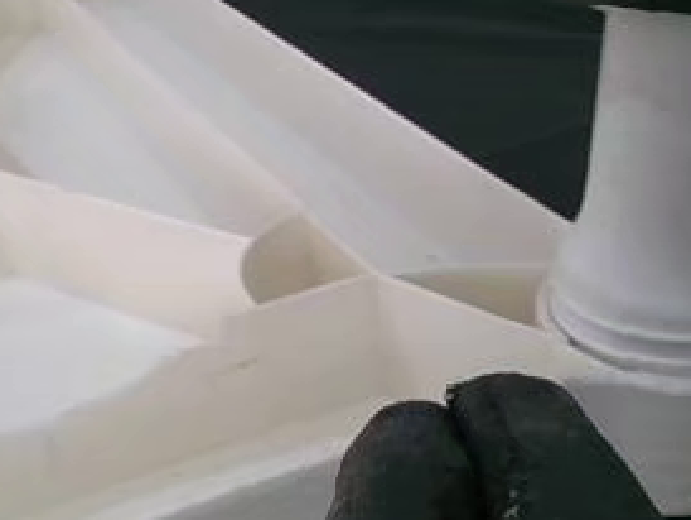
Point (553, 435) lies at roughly 3.1 in from the camera.
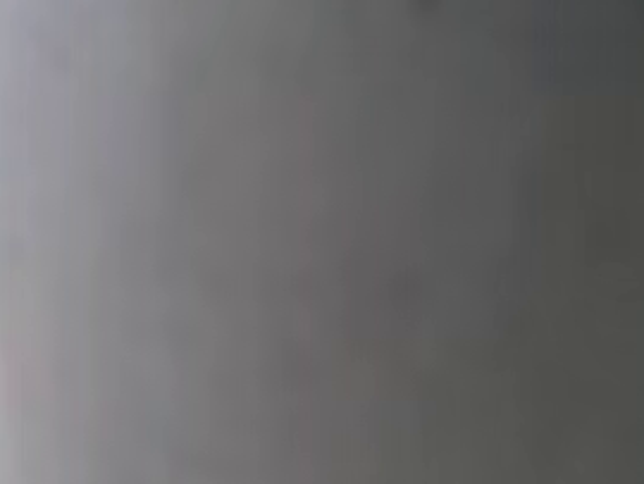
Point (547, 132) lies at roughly 1.7 in from the camera.
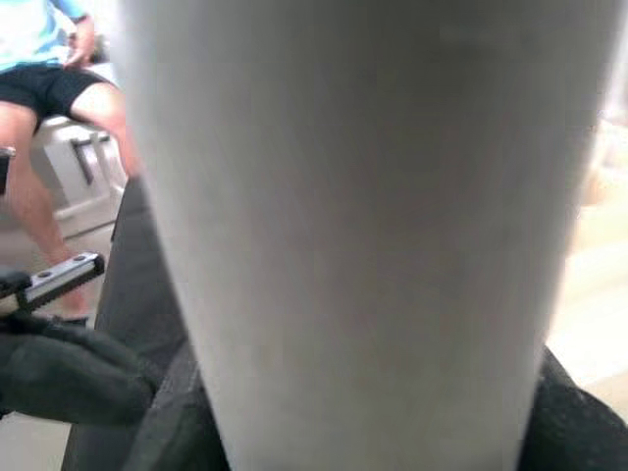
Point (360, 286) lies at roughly 1.8 in from the camera.
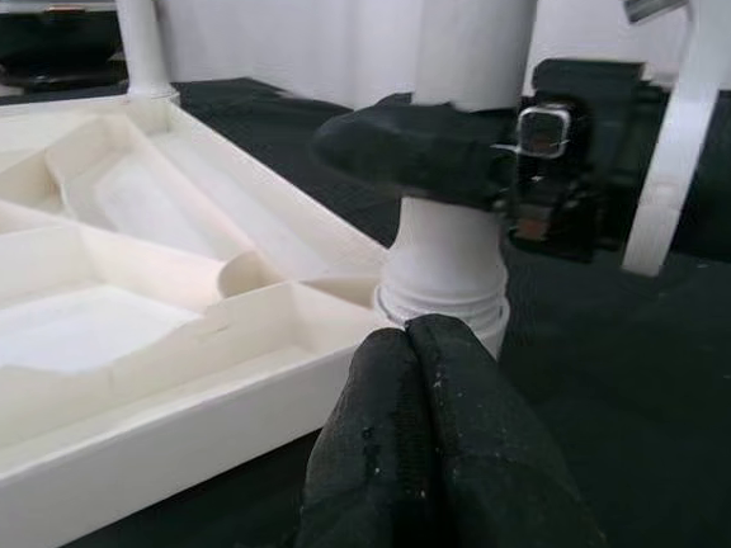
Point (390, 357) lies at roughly 3.1 in from the camera.
